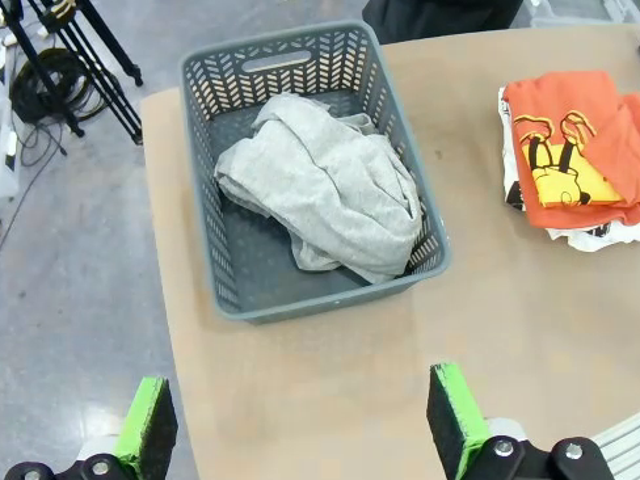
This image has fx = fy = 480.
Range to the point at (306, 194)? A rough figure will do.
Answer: The point at (306, 194) sits about 47cm away.
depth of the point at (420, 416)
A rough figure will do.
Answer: That's 50cm.
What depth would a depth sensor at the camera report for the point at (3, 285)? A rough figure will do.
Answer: Approximately 140cm.
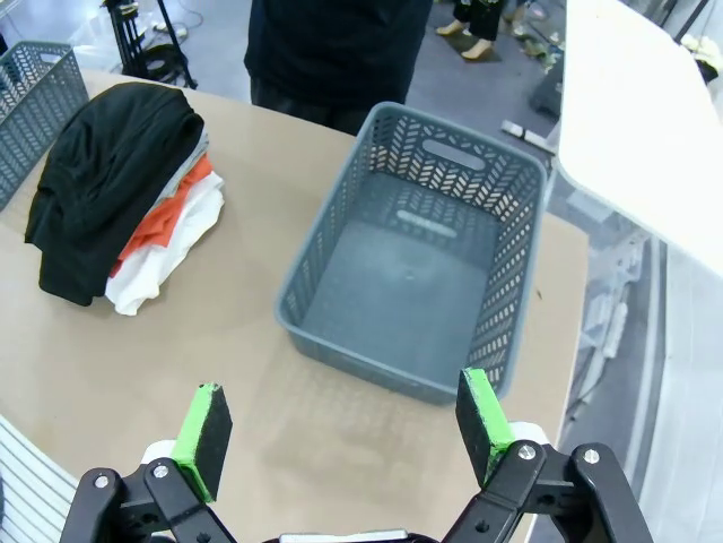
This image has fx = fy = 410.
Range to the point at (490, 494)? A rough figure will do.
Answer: The point at (490, 494) sits about 8cm away.
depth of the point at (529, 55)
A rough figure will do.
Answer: That's 217cm.
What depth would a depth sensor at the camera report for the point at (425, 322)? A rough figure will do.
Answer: Approximately 49cm.
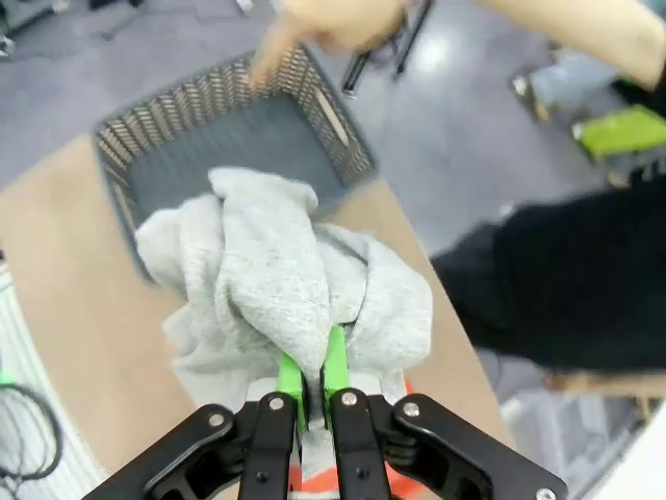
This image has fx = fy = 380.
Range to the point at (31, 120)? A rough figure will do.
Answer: The point at (31, 120) sits about 121cm away.
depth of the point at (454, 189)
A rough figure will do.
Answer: That's 159cm.
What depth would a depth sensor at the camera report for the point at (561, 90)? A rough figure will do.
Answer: Approximately 152cm.
